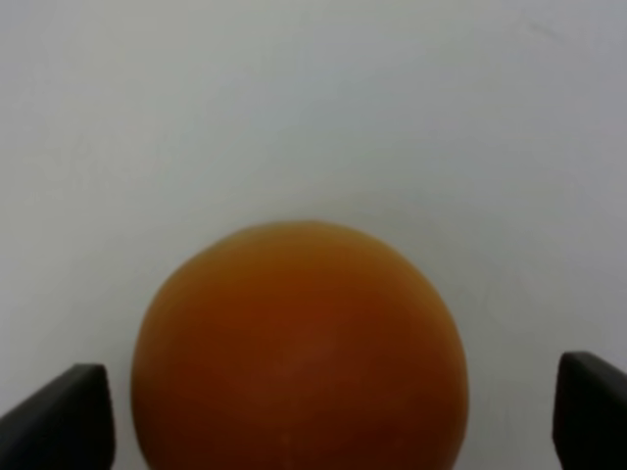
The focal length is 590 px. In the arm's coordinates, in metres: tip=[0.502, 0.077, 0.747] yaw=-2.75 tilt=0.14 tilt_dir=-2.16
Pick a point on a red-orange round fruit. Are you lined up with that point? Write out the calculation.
Red-orange round fruit: pixel (299, 343)
Spot straight below the gripper: (335, 391)
Error right in the picture ≈ -0.008 m
Error up in the picture ≈ 0.015 m
Picture right, in the arm's axes = (cos(yaw), sin(yaw)) = (cos(-2.75), sin(-2.75)) = (-0.924, -0.382)
Picture up, in the arm's axes = (-sin(yaw), cos(yaw)) = (0.382, -0.924)
Move = error right × picture right + error up × picture up = -0.008 × (-0.924, -0.382) + 0.015 × (0.382, -0.924) = (0.013, -0.011) m
Goal = tip + move = (0.502, 0.077) + (0.013, -0.011) = (0.515, 0.066) m
Distance to move = √(0.013² + (-0.011)²) = 0.017 m
Lined up (within 0.02 m)? 0.017 < 0.02, so yes
